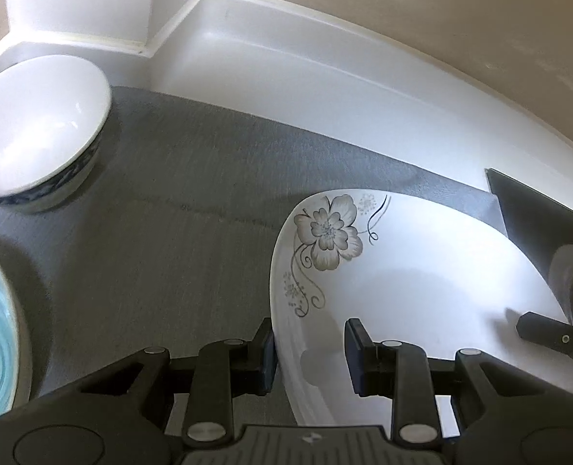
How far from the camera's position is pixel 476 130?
1.364 feet

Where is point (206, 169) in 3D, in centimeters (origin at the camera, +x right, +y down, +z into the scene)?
(-5.9, -4.7, 26.3)

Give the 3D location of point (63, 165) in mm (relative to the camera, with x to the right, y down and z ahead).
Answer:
(-122, -37, 170)

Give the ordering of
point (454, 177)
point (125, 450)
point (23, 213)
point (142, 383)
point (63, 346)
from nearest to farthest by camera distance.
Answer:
point (125, 450) → point (142, 383) → point (63, 346) → point (23, 213) → point (454, 177)

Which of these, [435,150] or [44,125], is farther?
[435,150]

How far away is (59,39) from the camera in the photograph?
0.755 ft

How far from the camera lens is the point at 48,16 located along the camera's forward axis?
0.696ft

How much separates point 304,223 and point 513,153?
399mm

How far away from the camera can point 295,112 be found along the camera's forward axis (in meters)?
0.329

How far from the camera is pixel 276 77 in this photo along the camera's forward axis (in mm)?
350

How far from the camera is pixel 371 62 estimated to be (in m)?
0.377

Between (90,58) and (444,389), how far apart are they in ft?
1.049

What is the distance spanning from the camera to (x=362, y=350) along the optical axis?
10.6 cm

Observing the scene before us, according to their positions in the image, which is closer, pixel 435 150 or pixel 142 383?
pixel 142 383

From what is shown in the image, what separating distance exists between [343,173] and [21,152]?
0.253 m

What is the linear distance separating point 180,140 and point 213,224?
77 millimetres

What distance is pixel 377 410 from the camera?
153 millimetres

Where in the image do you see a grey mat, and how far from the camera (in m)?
(189, 187), 0.252 m
